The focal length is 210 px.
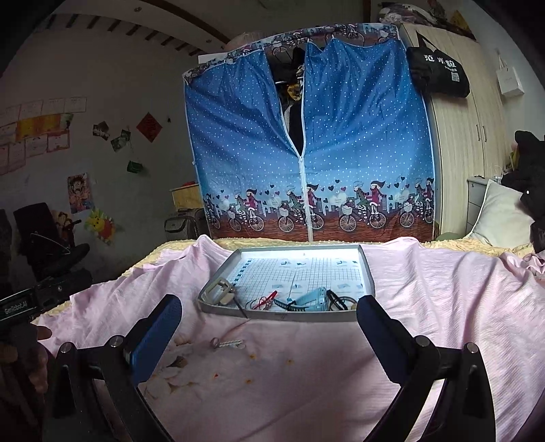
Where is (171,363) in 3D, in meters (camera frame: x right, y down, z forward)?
(-0.139, 0.182, 0.237)

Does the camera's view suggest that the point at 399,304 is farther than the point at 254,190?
No

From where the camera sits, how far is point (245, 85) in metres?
1.034

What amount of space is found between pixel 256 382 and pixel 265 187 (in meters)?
1.106

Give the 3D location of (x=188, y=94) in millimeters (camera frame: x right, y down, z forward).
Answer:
(-599, -1072, 1213)

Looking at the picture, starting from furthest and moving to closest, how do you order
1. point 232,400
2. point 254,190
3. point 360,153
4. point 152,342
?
1. point 254,190
2. point 360,153
3. point 232,400
4. point 152,342

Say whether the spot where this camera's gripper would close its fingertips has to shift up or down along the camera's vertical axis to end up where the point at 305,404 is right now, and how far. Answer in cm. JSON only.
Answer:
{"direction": "down", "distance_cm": 16.0}

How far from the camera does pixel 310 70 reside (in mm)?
881

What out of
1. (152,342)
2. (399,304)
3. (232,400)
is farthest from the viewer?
(399,304)

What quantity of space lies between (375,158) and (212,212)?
3.660ft

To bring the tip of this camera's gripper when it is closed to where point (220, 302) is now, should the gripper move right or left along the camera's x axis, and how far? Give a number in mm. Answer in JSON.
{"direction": "left", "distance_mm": 99}

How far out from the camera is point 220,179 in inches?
52.13

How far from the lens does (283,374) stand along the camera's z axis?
242mm

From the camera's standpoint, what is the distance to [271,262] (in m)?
0.568

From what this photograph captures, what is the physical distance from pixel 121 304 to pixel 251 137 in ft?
3.646

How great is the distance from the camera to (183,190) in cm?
169.6

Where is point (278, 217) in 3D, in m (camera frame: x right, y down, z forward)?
(0.055, -0.116, 1.261)

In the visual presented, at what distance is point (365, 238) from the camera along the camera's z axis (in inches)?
43.42

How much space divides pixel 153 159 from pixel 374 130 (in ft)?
7.957

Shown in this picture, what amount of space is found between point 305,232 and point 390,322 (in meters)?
1.169

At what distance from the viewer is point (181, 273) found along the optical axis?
1.772ft

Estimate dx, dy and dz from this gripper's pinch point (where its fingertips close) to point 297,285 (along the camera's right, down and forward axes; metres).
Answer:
(0.063, 0.070, 0.326)

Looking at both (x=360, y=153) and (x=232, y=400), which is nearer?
(x=232, y=400)

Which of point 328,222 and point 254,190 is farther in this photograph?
point 254,190

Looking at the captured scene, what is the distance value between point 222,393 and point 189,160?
298.6 centimetres

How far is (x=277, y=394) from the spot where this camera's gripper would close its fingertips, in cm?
17.3

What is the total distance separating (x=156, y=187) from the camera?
226.9 cm
